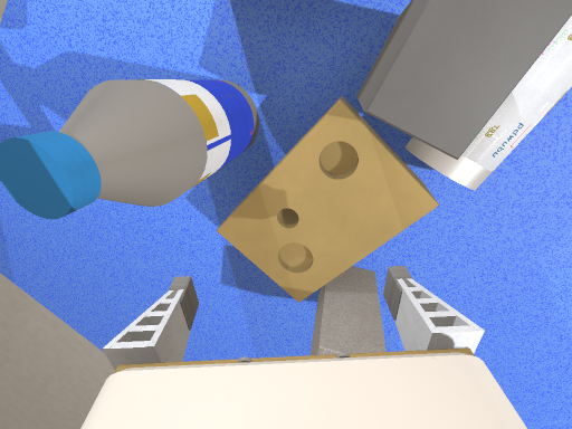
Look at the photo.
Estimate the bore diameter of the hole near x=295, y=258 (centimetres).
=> 3
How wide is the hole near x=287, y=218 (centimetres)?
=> 2
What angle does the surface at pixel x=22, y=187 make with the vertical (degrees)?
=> 90
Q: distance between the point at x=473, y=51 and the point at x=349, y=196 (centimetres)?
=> 12
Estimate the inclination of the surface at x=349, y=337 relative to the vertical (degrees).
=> 0
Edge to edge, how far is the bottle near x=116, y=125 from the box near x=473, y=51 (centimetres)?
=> 8
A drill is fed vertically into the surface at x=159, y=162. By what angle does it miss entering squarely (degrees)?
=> 61
